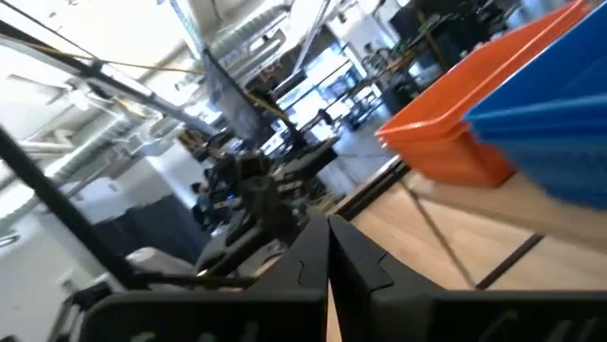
Which is nearer in depth, the point at x=197, y=122 or the point at x=80, y=17? Return JSON.

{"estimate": "point at x=80, y=17"}

Which is nearer in depth, the point at x=213, y=24 or the point at x=305, y=49? Return JSON.

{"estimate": "point at x=213, y=24"}

Which is nearer in depth, the point at x=76, y=27 or the point at x=98, y=200? Return JSON.

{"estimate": "point at x=76, y=27"}

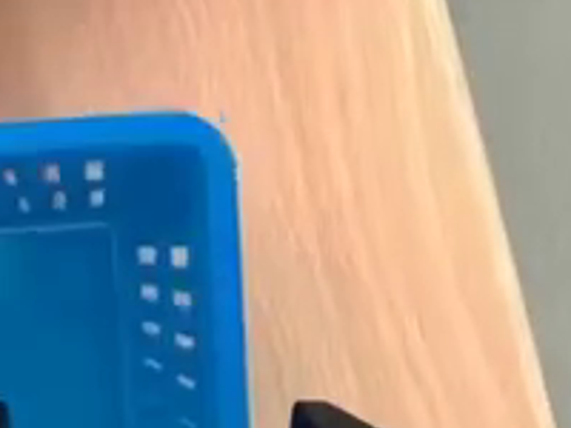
Which is nearer in depth, the point at x=509, y=204 or the point at x=478, y=169? Return JSON.

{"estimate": "point at x=478, y=169"}

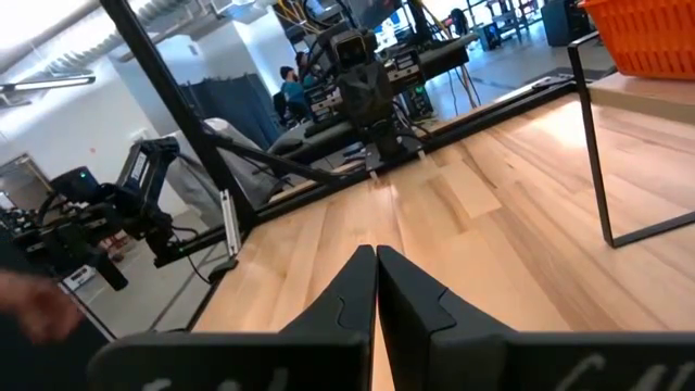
Which is nearer in depth, the point at x=560, y=17 or the point at x=472, y=229? Return JSON.

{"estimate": "point at x=472, y=229"}

